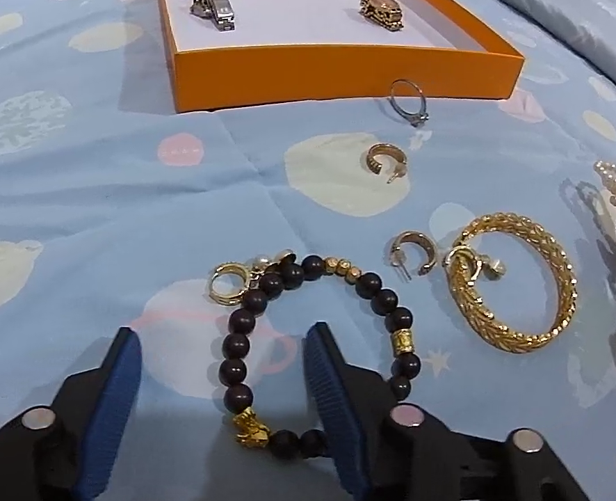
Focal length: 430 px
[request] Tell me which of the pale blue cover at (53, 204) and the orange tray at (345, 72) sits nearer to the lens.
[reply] the pale blue cover
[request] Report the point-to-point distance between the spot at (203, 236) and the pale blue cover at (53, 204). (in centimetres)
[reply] 6.1 centimeters
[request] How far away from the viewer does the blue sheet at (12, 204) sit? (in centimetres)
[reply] 13.9 centimeters
